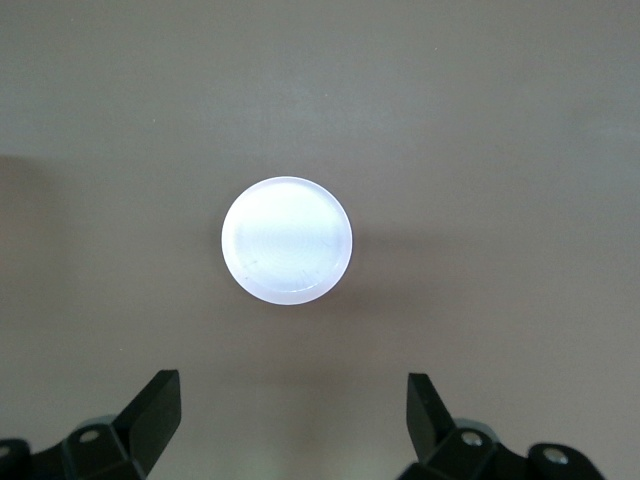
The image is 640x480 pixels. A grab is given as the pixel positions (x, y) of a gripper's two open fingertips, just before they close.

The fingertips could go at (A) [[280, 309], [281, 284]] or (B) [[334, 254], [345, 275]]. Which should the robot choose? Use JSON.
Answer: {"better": "A", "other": "off_balance"}

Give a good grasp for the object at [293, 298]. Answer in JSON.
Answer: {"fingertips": [[328, 259], [351, 270]]}

